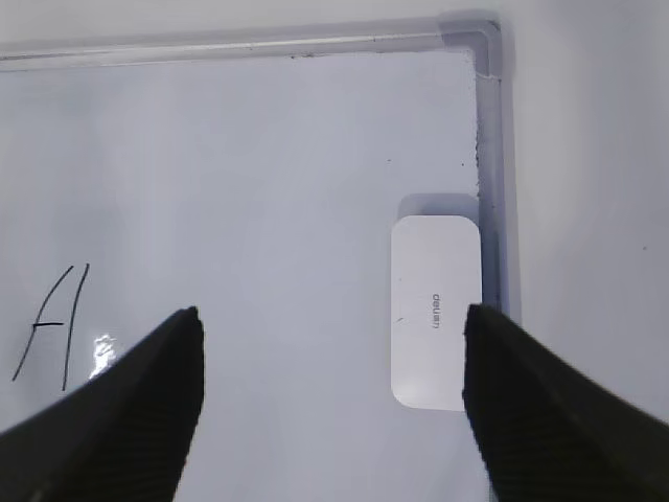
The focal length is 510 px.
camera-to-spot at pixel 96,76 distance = 17.5 inches.
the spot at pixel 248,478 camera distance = 15.3 inches.
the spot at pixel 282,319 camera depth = 15.7 inches.
